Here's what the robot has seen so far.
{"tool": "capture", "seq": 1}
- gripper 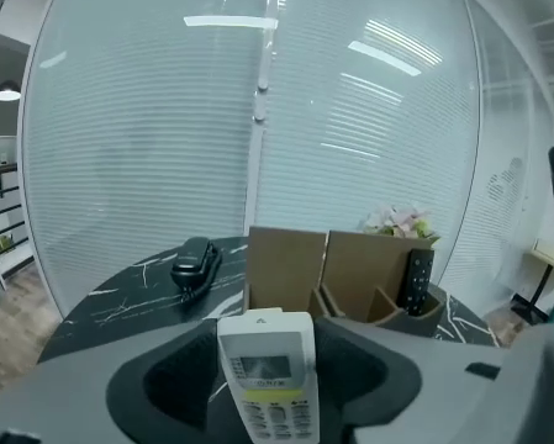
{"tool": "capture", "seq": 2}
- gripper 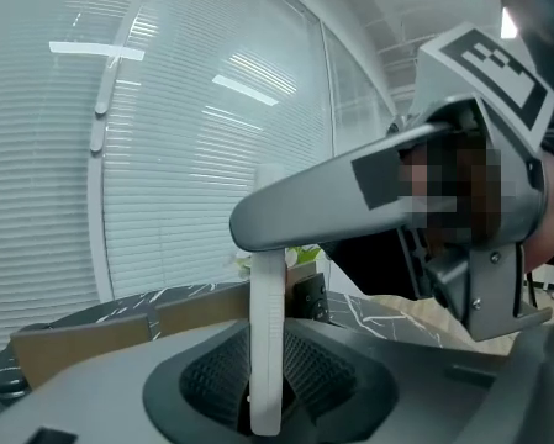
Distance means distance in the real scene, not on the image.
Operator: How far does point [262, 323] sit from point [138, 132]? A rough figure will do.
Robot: The distance is about 56 cm.
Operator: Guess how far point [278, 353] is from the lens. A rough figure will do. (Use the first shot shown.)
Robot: It's about 7 cm away.
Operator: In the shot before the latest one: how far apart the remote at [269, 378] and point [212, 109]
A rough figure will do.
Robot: I'd say 65 cm.
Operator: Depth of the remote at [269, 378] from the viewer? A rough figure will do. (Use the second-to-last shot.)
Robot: It's about 7 cm away.
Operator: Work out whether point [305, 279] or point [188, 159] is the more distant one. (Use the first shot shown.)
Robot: Farther: point [188, 159]
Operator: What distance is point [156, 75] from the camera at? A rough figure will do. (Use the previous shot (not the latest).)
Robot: The camera is 45 cm from point [156, 75].
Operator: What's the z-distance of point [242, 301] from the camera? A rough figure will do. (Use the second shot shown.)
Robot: 12 cm from the camera.
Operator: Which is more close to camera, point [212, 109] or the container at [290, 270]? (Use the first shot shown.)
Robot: the container at [290, 270]
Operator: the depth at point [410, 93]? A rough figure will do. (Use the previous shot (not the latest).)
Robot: Approximately 57 cm.
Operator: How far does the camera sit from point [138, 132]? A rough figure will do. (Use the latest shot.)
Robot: Somewhere near 40 cm.
